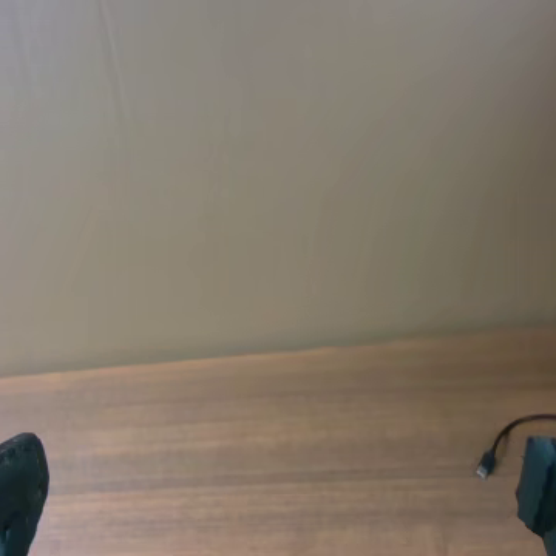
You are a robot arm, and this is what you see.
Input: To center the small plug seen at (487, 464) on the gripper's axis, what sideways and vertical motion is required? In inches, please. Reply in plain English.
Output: The alignment correction needed for the small plug seen at (487, 464) in the gripper's own frame is 6.6 inches to the right and 10.0 inches down.
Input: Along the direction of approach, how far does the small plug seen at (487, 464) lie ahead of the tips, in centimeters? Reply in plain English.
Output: The forward offset of the small plug seen at (487, 464) from the gripper's fingertips along the gripper's pointing direction is 25.4 centimeters.
